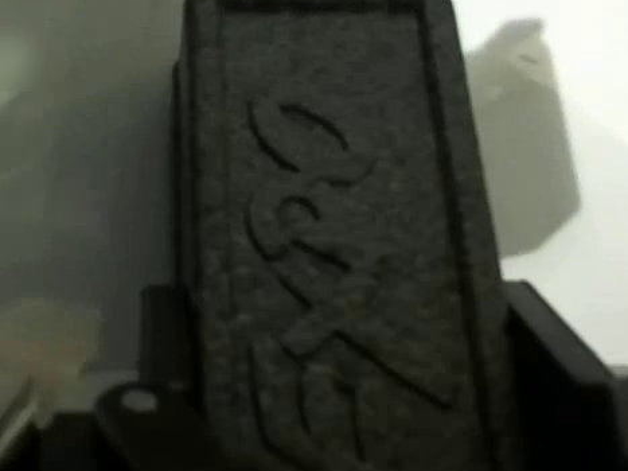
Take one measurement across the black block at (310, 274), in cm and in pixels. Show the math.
True span ~ 5.1 cm
Edge pixels: (190, 295), (496, 244)
Span in the image = sqrt((496 - 190)**2 + (295 - 244)**2) = 310 px
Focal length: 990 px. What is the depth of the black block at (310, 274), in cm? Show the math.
Distance = focal length * true span / span in the image = 990 * 5.1 / 310 = 16.3 cm
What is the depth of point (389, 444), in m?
0.144
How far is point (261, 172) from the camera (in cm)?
16.8
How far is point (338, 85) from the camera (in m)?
0.175
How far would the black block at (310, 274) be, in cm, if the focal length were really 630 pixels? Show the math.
Distance = focal length * true span / span in the image = 630 * 5.1 / 310 = 10.4 cm
